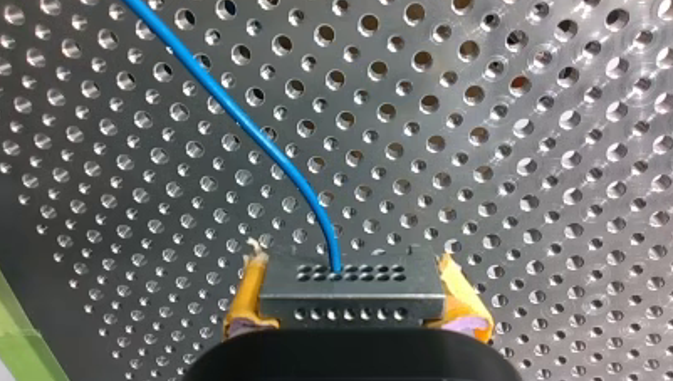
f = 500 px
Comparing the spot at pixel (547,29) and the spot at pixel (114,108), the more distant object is the spot at pixel (114,108).
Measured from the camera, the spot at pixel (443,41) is 22 cm away.
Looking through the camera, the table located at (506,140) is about 24 cm away.
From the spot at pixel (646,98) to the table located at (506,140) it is 6 cm.
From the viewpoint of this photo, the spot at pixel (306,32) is 23 cm away.
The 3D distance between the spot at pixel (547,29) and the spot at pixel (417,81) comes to 6 cm.
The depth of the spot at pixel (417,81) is 23 cm.
